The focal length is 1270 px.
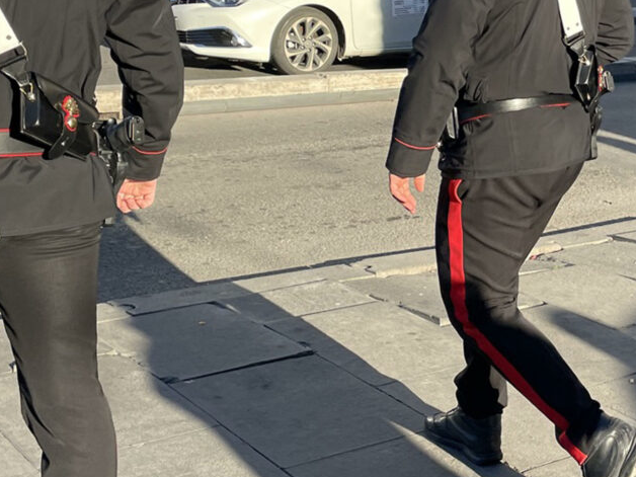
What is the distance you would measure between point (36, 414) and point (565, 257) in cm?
410

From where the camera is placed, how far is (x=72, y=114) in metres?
2.59

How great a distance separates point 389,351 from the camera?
16.0ft

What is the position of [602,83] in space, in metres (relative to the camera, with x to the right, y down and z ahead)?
(0.82, -0.45, 3.67)

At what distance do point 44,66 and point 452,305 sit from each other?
58.3 inches

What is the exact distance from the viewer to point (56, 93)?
8.42ft

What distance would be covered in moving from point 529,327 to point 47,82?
162cm

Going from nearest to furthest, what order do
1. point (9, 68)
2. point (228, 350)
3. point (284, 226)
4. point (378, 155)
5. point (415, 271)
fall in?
point (9, 68)
point (228, 350)
point (415, 271)
point (284, 226)
point (378, 155)

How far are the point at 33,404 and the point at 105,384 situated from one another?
1.78 meters

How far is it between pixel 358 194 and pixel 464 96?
4444mm

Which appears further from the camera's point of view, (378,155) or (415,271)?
(378,155)

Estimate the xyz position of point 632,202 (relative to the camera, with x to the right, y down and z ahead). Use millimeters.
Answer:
(2034, -236, 8236)

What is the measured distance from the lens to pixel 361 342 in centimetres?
497

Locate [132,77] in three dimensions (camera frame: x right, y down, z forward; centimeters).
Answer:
(-42, -37, 288)

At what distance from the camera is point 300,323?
203 inches

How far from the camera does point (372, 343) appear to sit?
4.97 metres

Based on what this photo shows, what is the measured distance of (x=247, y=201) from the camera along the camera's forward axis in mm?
7674

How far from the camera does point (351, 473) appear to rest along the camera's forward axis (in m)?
3.84

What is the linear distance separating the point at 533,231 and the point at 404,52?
996cm

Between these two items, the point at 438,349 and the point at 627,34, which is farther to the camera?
the point at 438,349

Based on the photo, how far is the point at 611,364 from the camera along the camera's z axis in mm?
4816

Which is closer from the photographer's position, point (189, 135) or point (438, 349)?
point (438, 349)

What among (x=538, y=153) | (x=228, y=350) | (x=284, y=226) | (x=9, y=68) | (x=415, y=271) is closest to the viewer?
(x=9, y=68)
